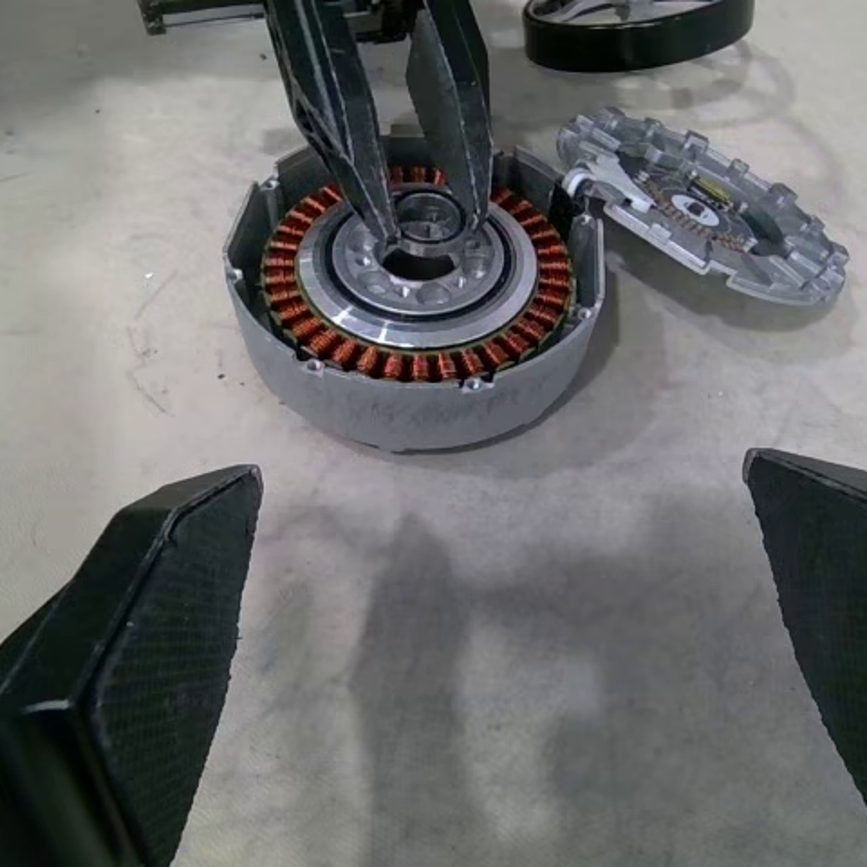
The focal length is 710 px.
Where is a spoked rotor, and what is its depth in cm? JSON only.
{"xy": [633, 60], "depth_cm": 23.1}
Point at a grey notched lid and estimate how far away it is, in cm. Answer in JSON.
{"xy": [708, 203], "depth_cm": 20.7}
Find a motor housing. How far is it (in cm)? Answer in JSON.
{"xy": [418, 387], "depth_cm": 14.3}
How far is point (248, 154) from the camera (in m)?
0.23
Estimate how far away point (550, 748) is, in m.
0.14
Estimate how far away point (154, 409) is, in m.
0.17
